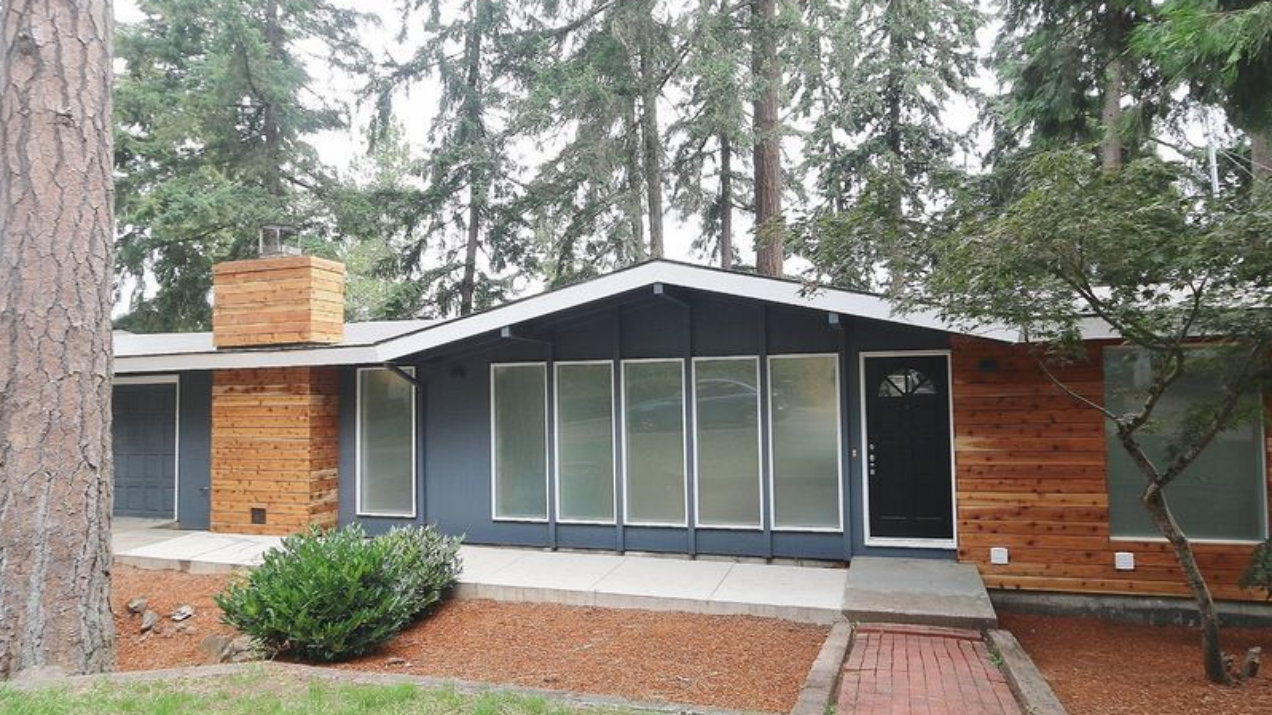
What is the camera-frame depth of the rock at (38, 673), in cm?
391.1
